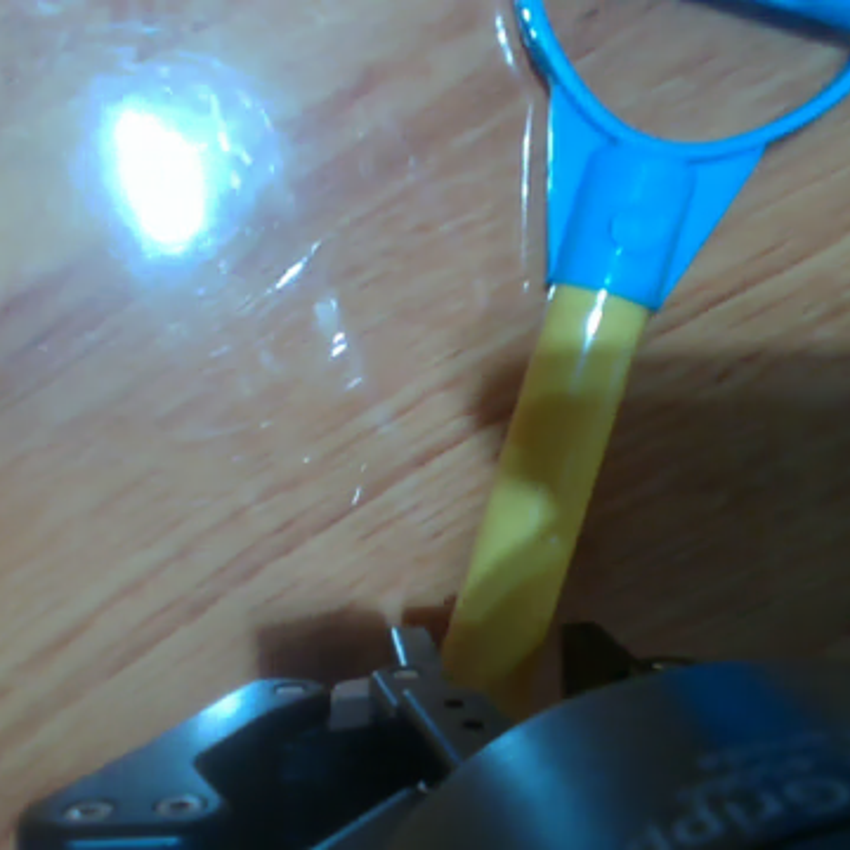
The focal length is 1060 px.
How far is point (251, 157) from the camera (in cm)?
22.2
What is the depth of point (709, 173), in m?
0.203
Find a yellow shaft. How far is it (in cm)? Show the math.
Position in the image: (591, 327)
Edge pixels: (495, 485), (583, 511)
Apparent span = sqrt((583 - 495)^2 + (511 - 485)^2) = 92 px
True span: about 1.8 cm
Depth = focal length * true span / apparent span = 1060 * 1.8 / 92 = 20.7 cm
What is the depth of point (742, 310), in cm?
22.4
